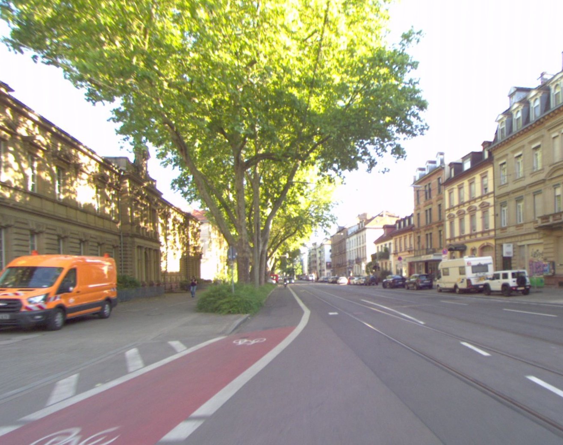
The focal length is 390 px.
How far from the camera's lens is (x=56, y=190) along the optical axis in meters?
26.1

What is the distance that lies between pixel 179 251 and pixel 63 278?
39076 mm

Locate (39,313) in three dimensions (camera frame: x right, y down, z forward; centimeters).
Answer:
(-687, 274, 1247)

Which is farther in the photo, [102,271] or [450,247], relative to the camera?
[450,247]

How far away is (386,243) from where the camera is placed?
70.3m

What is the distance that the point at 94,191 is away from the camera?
30.4m

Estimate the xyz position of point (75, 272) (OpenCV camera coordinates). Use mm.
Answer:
(-6762, 1796, 14470)

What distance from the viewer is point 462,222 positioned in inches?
1616

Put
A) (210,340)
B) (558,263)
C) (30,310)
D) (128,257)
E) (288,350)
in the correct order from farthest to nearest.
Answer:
1. (128,257)
2. (558,263)
3. (30,310)
4. (210,340)
5. (288,350)

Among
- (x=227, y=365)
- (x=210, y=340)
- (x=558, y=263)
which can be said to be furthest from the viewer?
(x=558, y=263)

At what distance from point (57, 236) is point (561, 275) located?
32.9 metres

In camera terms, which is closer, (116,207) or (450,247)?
(116,207)

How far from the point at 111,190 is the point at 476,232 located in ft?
109

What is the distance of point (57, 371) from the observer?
8.07 m

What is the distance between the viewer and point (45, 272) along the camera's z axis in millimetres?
13983

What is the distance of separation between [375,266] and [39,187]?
195 feet

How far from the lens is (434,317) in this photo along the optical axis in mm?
13313

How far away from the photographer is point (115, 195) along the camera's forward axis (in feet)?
112

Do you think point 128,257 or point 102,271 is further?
point 128,257

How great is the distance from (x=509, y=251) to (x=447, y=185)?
1565 centimetres

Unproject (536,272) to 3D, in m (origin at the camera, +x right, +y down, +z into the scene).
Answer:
(20.47, 3.82, 27.94)

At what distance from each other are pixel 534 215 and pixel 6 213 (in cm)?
3352

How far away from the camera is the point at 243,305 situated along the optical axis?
54.5 feet
